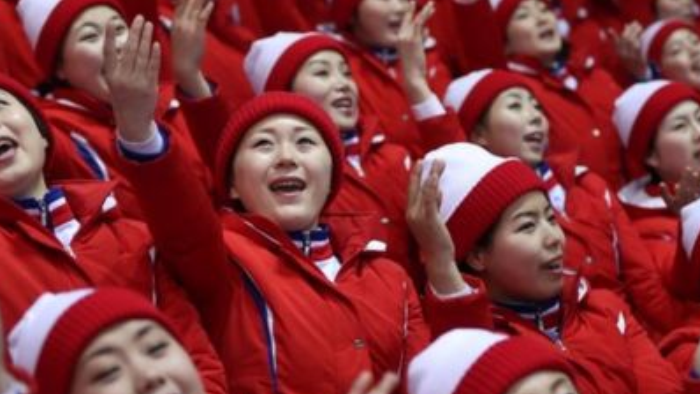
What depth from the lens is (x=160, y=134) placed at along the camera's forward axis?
241 cm

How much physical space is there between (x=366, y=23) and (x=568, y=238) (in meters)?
1.13

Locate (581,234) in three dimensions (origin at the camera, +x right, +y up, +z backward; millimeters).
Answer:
(540, -88, -3376)

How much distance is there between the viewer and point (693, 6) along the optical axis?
5.47 meters

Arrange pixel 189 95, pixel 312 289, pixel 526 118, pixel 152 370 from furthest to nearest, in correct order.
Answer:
pixel 526 118
pixel 189 95
pixel 312 289
pixel 152 370

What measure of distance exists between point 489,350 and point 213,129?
3.65 feet

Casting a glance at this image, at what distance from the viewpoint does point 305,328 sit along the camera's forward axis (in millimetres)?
2496

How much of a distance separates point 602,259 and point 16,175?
1.48 metres

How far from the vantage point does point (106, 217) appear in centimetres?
264

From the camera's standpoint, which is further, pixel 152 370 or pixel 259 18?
pixel 259 18

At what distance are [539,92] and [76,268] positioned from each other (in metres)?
2.12

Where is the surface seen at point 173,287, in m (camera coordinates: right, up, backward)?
(-0.31, -0.16, -2.51)

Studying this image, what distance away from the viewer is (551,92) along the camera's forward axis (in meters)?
4.31

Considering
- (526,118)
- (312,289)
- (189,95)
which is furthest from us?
(526,118)

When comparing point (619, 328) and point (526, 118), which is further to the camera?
point (526, 118)

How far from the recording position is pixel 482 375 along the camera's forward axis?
82.6 inches

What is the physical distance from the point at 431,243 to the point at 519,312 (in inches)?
14.4

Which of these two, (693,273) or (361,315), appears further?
(693,273)

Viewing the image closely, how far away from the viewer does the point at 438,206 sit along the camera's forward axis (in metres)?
2.70

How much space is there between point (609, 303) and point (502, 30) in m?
1.66

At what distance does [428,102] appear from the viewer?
3466mm

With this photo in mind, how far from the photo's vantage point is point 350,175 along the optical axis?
329 cm

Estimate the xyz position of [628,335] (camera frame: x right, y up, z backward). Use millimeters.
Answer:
(560, -278, -2914)
